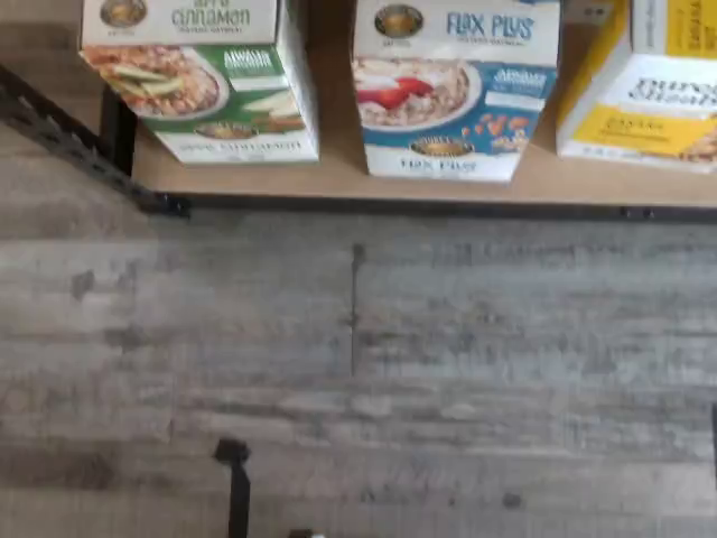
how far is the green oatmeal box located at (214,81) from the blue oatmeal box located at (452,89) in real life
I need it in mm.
158
